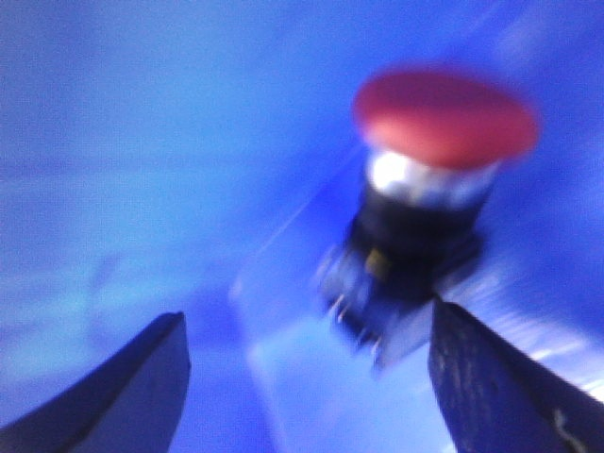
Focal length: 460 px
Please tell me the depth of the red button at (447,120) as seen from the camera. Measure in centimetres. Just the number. 10.0
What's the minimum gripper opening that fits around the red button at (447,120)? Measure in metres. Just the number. 0.022
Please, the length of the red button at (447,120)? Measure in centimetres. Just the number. 4.0
